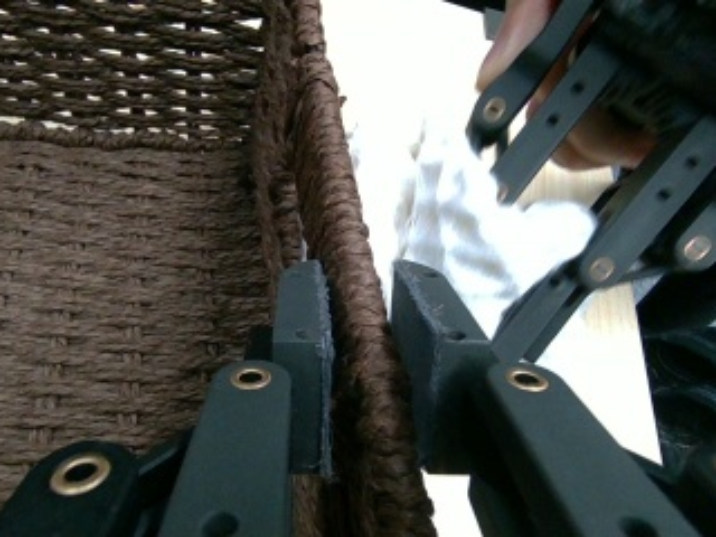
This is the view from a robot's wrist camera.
Give me the direct distance from the point at (126,209) to the basket at (41,291). (Unit: cm) Reply in plain English.
5.3 cm or so.

which of the point at (368,444) and the basket at (41,291) does the camera see from farther away
Reply in plain English.
My answer is the basket at (41,291).

Checking: how far is the point at (399,504) from the point at (242,142)? (Unit: cm) Reply in plain English.
22.0 cm or so.

is the point at (23,332) more distant from the lens than the point at (553,231)
Answer yes or no.
Yes.

For this image, determine the depth of the point at (126,209). (Unit: cm) Reply in plain English.
It's about 22.4 cm away.

Which of the point at (399,504) and the point at (585,388) is at the greater distance from the camera? Reply in plain English.
Probably the point at (585,388).

depth from camera for the point at (242,142)
(Unit: cm) Reply in plain English.
The point at (242,142) sits about 25.5 cm away.

